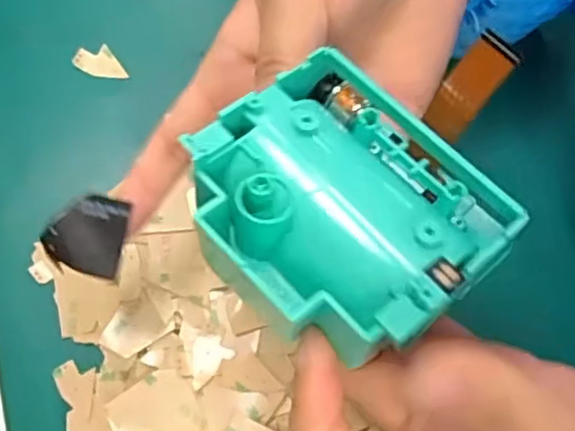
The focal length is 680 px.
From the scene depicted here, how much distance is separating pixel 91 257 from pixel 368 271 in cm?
11.6

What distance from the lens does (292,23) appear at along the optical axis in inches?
8.11

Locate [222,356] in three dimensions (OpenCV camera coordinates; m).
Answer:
(-0.026, 0.056, 0.270)

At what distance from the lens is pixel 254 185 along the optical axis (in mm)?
173

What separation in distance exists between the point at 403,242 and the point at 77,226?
0.127 meters

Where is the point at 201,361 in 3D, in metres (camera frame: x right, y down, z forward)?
(-0.034, 0.058, 0.270)

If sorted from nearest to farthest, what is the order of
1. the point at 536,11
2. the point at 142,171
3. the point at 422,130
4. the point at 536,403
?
the point at 536,403 < the point at 422,130 < the point at 142,171 < the point at 536,11

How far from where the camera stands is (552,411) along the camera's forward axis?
15.8cm

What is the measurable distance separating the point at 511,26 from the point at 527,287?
12.7 centimetres

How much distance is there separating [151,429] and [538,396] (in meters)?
0.160

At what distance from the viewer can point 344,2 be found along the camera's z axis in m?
0.214

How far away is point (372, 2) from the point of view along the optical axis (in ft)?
0.724

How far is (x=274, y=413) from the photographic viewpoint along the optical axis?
266 mm

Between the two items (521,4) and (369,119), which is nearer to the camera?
(369,119)

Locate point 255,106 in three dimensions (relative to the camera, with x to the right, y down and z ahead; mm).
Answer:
(-9, -29, 180)

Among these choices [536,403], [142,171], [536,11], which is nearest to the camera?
[536,403]

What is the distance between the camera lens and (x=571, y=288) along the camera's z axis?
1.057 feet

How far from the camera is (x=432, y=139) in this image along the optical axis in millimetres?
180

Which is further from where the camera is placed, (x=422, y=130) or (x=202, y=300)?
(x=202, y=300)

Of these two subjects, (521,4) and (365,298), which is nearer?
(365,298)

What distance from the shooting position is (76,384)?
27.7 centimetres

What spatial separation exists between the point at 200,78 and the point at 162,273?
0.303 ft

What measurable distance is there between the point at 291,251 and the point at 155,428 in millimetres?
129
